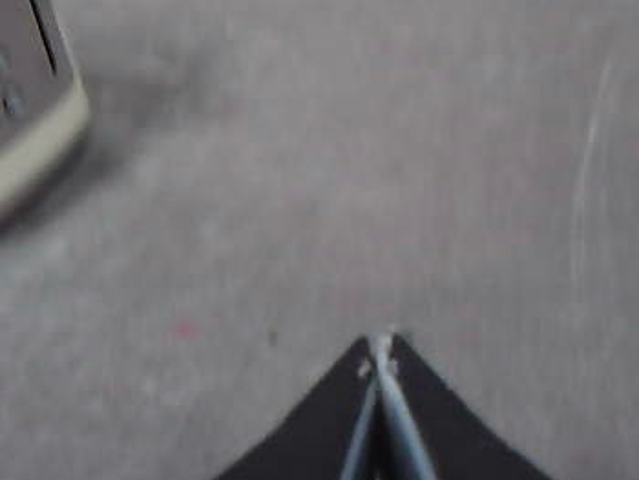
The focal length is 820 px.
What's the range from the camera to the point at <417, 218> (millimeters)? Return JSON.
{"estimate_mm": 377}
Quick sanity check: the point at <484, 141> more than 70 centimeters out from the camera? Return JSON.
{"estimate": false}
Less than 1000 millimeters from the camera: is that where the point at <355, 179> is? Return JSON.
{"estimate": true}
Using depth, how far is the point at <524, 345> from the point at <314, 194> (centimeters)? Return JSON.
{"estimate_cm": 14.4}
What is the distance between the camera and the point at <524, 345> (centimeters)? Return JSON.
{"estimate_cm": 30.1}
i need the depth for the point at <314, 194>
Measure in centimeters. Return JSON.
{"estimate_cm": 40.6}
